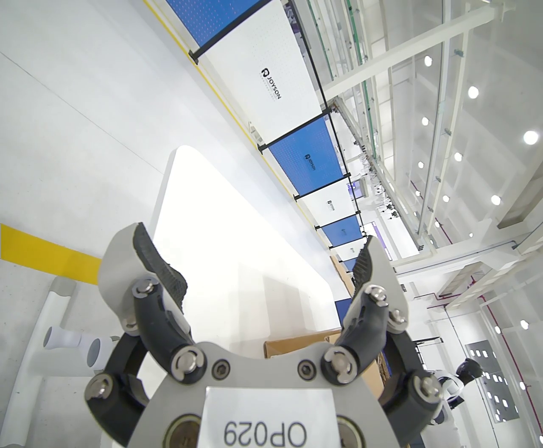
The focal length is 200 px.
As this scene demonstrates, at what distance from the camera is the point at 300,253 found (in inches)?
124.52

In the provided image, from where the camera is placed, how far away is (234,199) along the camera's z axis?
0.417 metres

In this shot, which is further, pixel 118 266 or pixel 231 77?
pixel 231 77

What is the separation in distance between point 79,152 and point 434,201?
7.152 metres

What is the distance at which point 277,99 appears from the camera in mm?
2531

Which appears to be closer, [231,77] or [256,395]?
[256,395]

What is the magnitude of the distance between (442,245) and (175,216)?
331.47 inches

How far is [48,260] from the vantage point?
0.591m

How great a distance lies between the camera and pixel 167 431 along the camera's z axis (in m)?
0.049

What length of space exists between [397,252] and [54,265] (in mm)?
7383

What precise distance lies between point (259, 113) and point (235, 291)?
2.870 meters

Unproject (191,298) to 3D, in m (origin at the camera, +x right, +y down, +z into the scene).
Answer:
(-0.083, 0.079, 0.229)

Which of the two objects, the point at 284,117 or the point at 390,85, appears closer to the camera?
the point at 284,117

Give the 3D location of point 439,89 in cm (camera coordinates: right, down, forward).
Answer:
(306.5, -243.9, 327.7)

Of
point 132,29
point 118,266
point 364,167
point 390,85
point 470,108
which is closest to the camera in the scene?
point 118,266

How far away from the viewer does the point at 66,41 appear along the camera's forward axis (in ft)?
2.804

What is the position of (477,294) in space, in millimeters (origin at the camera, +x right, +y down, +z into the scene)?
(7036, 2147, 6156)

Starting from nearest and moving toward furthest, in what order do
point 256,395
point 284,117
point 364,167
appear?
point 256,395, point 284,117, point 364,167

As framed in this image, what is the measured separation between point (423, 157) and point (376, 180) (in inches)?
52.15

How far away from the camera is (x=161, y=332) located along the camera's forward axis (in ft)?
0.220

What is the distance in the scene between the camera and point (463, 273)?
646.2 cm

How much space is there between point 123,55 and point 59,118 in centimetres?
76.2

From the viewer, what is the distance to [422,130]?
4821 millimetres
